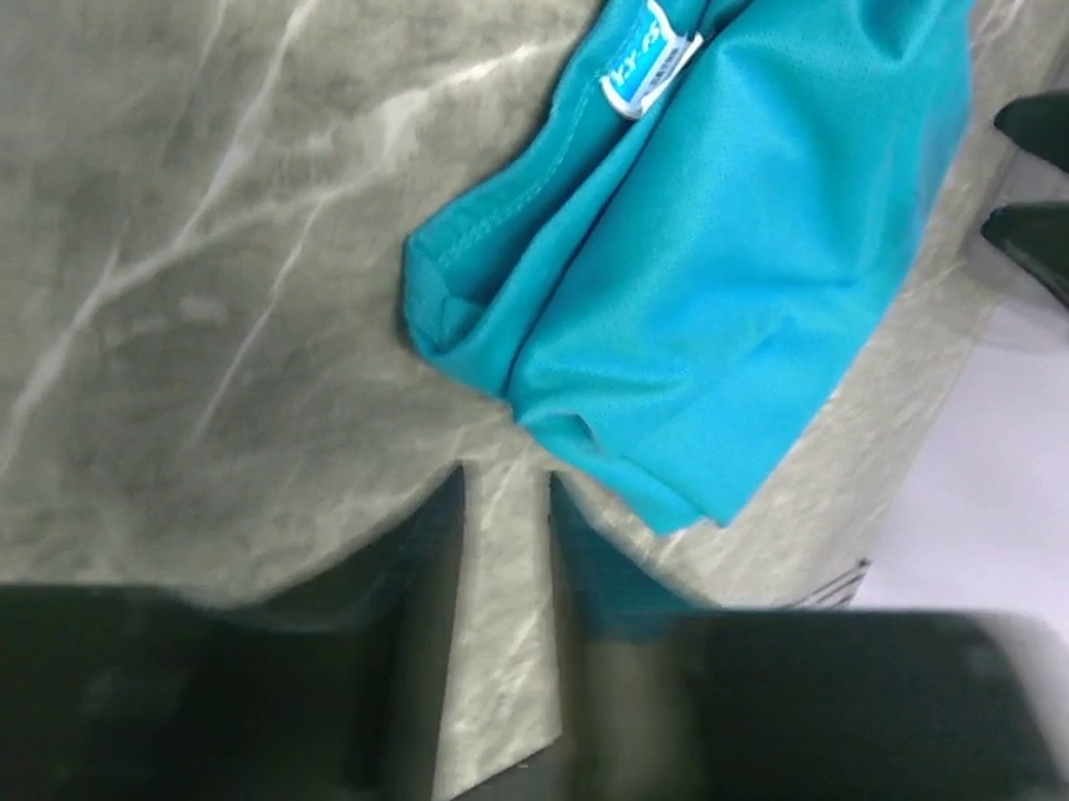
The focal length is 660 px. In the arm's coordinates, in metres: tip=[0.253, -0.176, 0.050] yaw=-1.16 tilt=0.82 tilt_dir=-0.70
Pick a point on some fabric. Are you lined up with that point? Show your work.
Fabric: pixel (665, 284)
Going straight down, the gripper lands at: (403, 411)
Offset right in the picture ≈ 0.062 m
Offset up in the picture ≈ 0.030 m
Picture right, in the arm's axes = (cos(yaw), sin(yaw)) = (cos(-1.16), sin(-1.16)) = (0.399, -0.917)
Picture up, in the arm's axes = (-sin(yaw), cos(yaw)) = (0.917, 0.399)
Move = offset right * picture right + offset up * picture up = 0.062 * (0.399, -0.917) + 0.030 * (0.917, 0.399) = (0.052, -0.045) m
Goal = tip + move = (0.253, -0.176) + (0.052, -0.045) = (0.305, -0.221) m
Distance to move = sqrt(0.052^2 + (-0.045)^2) = 0.069 m
Lined up (within 0.02 m)? 0.069 >= 0.02, so no
